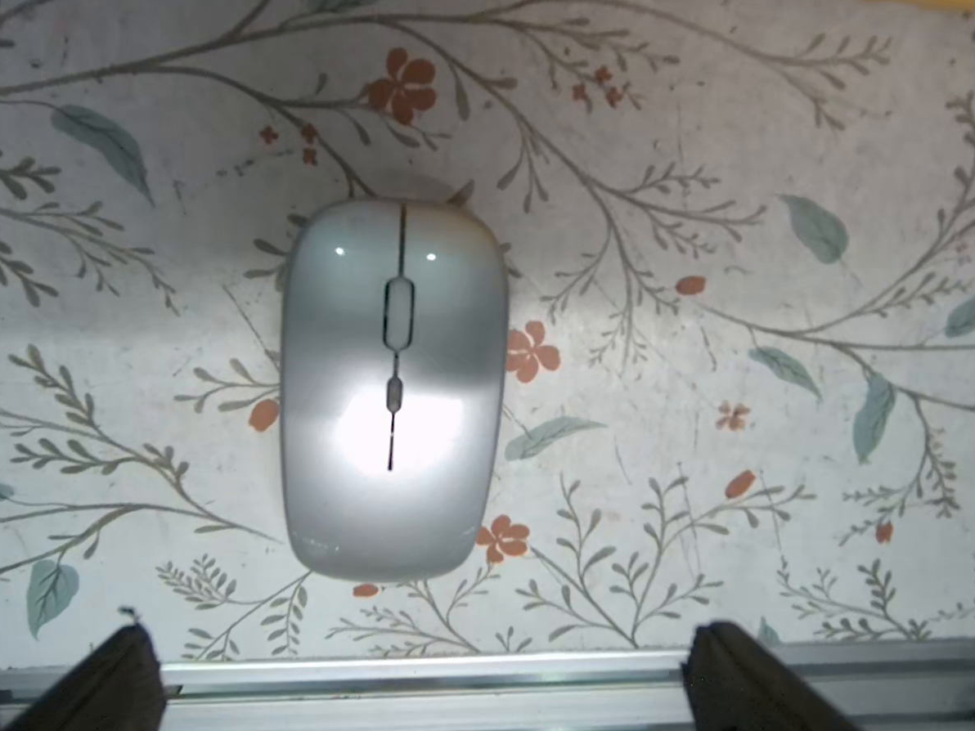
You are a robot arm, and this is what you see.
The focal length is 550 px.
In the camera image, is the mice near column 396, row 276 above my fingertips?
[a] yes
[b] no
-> a
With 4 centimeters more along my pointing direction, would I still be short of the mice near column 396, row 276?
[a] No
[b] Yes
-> b
